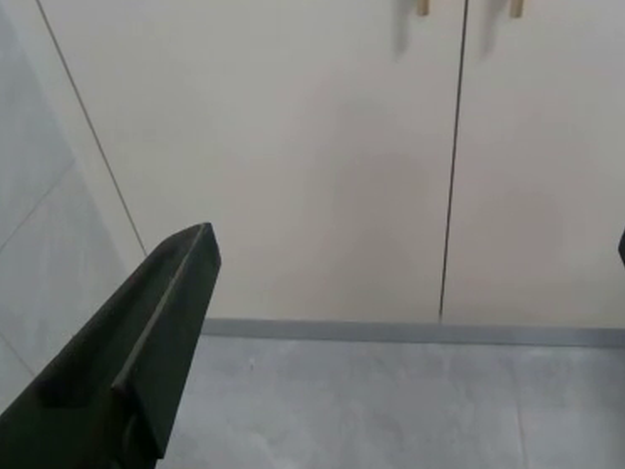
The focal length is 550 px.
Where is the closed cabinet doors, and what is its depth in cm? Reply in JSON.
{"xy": [267, 123], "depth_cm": 57.2}
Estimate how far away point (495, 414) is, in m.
0.80
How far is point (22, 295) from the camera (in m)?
0.53
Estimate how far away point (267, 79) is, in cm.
53.7
